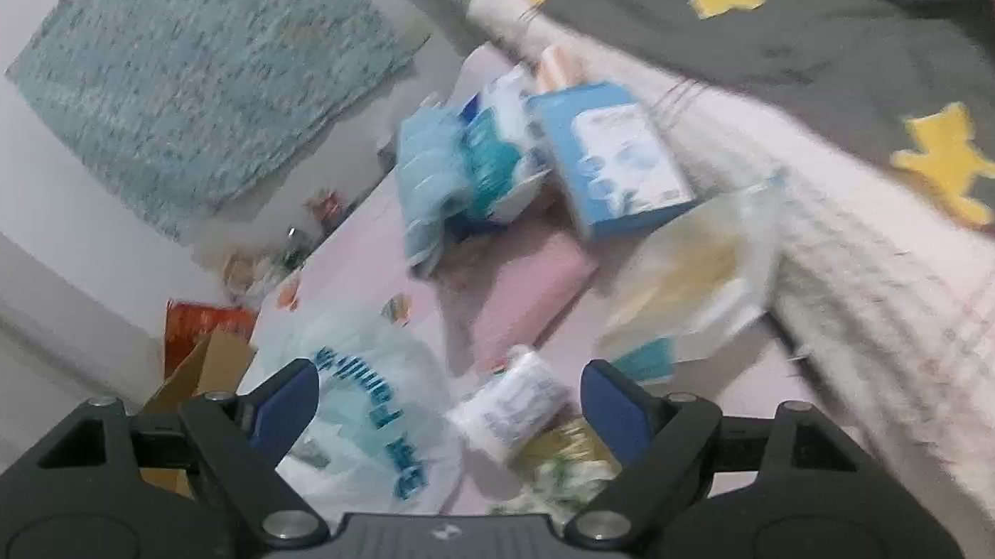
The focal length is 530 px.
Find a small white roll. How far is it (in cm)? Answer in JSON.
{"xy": [510, 401], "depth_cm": 25.9}
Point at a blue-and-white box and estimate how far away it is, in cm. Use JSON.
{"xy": [616, 159], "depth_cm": 27.1}
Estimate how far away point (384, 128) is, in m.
1.85
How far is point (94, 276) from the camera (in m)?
1.46
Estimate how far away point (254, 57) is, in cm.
161.1
